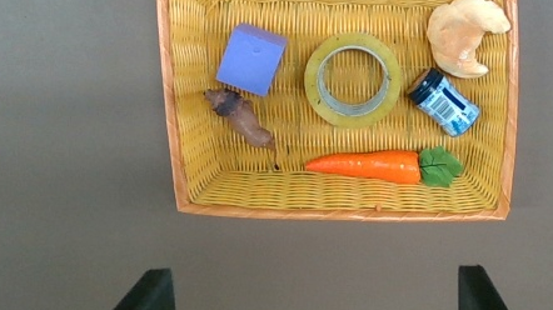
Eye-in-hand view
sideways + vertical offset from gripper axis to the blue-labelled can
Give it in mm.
108 mm to the right / 20 mm up
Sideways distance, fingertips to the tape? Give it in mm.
6 mm to the right
